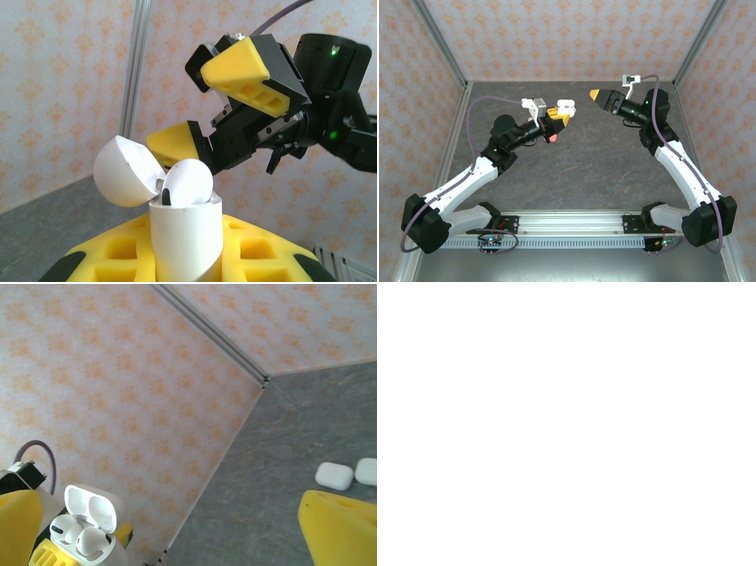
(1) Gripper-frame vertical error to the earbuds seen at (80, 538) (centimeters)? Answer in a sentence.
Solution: Nudge it 5.9 cm down.
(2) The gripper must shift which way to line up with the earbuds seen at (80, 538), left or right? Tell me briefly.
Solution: Should be left.
